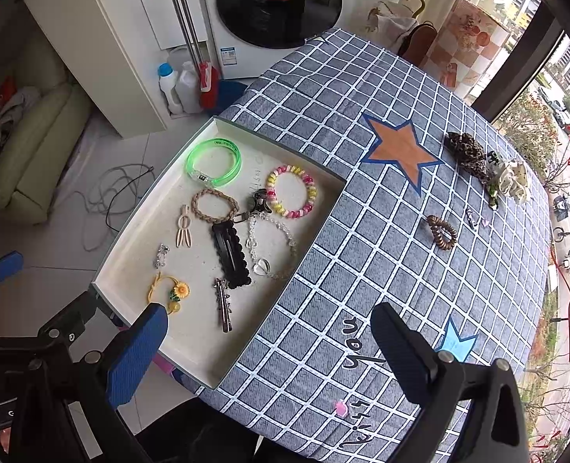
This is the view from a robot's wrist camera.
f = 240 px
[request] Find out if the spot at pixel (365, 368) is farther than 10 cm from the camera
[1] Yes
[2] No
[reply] 1
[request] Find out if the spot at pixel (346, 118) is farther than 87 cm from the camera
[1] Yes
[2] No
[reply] 2
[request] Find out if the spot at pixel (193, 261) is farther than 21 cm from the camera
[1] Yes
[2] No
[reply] 1
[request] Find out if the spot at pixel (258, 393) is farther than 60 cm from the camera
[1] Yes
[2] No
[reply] 2
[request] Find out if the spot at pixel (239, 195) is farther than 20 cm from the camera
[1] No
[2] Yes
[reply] 2
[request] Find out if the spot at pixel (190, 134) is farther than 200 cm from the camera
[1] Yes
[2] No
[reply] 2
